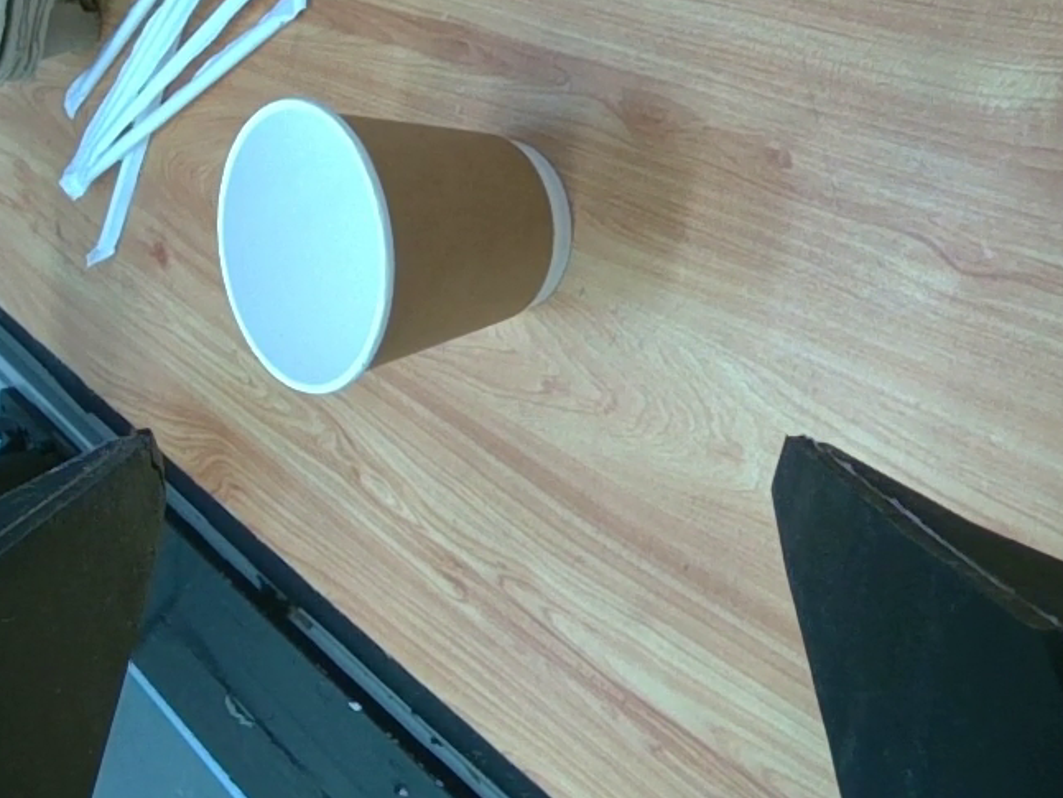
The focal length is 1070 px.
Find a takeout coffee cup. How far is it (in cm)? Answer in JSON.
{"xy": [407, 242], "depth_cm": 29.5}
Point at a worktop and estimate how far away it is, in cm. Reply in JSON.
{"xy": [1037, 119], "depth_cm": 25.0}
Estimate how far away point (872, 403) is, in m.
0.29
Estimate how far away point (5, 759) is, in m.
0.10
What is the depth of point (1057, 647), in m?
0.08
